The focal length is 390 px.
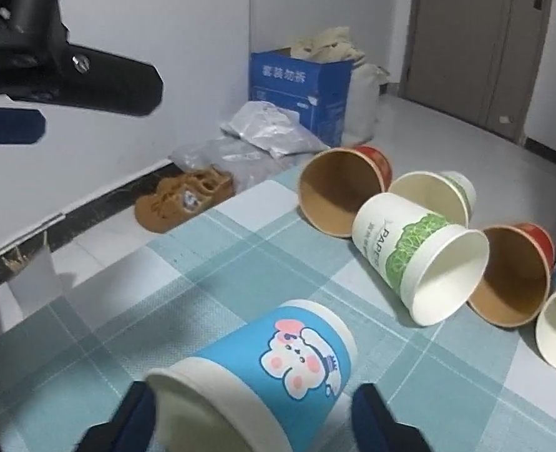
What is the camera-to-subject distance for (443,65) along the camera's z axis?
84.02 inches

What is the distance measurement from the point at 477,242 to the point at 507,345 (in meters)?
0.08

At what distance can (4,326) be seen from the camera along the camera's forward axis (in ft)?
2.25

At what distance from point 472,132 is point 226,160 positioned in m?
1.62

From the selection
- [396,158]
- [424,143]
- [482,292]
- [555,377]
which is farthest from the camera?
[424,143]

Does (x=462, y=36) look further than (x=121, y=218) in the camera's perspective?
Yes

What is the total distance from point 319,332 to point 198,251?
14.2cm

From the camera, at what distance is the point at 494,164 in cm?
164.2

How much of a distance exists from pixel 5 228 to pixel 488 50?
247.5 cm

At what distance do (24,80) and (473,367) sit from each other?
0.832 ft

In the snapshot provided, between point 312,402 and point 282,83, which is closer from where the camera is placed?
point 312,402

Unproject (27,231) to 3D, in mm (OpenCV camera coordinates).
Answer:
(-639, -8, 840)

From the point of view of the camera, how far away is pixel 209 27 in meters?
1.08

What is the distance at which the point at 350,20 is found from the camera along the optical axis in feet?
5.69

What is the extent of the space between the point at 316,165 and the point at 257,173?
0.75m

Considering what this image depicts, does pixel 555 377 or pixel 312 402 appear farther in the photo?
pixel 555 377

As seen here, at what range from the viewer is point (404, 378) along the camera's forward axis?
0.20 metres

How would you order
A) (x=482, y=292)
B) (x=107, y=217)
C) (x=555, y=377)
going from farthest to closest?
(x=107, y=217) → (x=482, y=292) → (x=555, y=377)

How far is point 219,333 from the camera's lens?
0.705 feet

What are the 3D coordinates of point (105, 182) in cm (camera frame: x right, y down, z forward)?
(-48.2, -13.6, 101.0)

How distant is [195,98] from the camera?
1155mm

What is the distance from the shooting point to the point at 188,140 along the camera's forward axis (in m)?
1.21

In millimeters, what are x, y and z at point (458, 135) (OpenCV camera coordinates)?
(981, -525, 1909)
